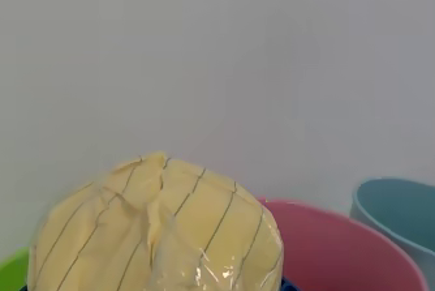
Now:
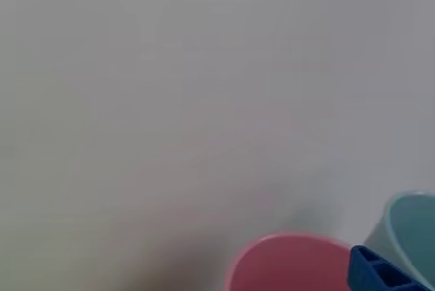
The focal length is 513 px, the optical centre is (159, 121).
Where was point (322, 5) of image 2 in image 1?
[278, 34]
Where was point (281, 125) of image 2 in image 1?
[268, 132]
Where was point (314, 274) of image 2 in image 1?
[306, 235]
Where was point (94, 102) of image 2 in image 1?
[117, 113]
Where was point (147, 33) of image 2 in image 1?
[148, 61]
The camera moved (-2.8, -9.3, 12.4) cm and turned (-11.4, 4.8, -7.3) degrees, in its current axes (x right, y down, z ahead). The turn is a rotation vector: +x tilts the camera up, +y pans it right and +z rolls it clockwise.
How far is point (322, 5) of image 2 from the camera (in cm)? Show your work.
Same point in image 1: (278, 34)
Lens distortion: small
Corrected for the turn = (278, 34) rotated by (11.4, -4.8, 7.3) degrees = (255, -59)
Parallax in x = 255 − 322 = -67 px
Pixels from centre = 255 − 159 = 96 px
Depth = (focal length × move right − pixels from centre × move ahead) ÷ parallax = (513 × (-2.8) − 96 × 12.4) ÷ (-67) = (-1436.4 − 1190.4) ÷ (-67) = -2626.8 ÷ (-67) = 39.2 cm
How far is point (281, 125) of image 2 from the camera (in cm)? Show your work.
Same point in image 1: (268, 132)
Lens distortion: small
Corrected for the turn = (268, 132) rotated by (11.4, -4.8, 7.3) degrees = (229, 41)
Parallax in y = 41 − 125 = -84 px
Pixels from centre = 41 − 121 = -80 px
Depth = (focal length × move down − pixels from centre × move ahead) ÷ parallax = (513 × (-9.3) − (-80) × 12.4) ÷ (-84) = (-4770.9 − (-992)) ÷ (-84) = -3778.9 ÷ (-84) = 45.0 cm
